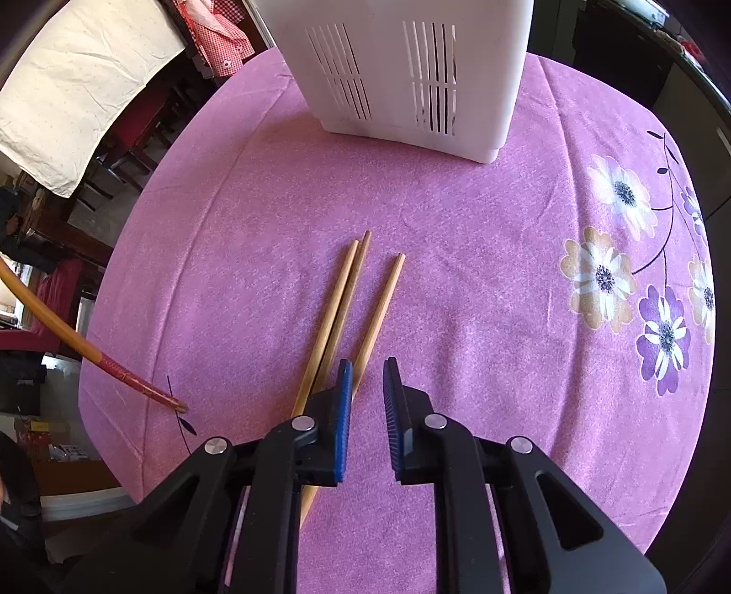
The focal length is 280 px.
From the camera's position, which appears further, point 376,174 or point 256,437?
point 376,174

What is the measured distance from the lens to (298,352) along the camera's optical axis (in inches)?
5.89

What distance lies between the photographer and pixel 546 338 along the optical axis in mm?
124

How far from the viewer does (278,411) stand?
5.64 inches

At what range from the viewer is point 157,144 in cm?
156.6

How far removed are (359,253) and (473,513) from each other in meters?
0.133

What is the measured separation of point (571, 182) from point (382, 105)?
13.5 centimetres

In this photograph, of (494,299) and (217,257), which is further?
(217,257)

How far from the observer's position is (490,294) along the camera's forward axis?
135 mm

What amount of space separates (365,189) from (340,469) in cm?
15.3

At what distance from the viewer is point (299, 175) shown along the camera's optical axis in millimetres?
182

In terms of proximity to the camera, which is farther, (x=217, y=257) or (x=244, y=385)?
(x=217, y=257)

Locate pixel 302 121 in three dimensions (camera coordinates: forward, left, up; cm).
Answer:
(20.0, 5.1, 15.2)

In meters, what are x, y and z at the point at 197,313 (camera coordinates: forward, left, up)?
(0.172, 0.115, -0.008)

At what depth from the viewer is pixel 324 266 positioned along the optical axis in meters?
0.159

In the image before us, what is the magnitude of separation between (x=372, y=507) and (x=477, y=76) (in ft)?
0.726

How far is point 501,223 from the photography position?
0.144 metres

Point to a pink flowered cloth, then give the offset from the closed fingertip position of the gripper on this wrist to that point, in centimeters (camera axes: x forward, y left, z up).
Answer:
(503, 256), offset (1.0, -7.5, 6.1)

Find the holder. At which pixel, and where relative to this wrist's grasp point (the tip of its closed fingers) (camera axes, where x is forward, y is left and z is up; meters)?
(411,69), offset (-0.025, -0.023, 0.154)
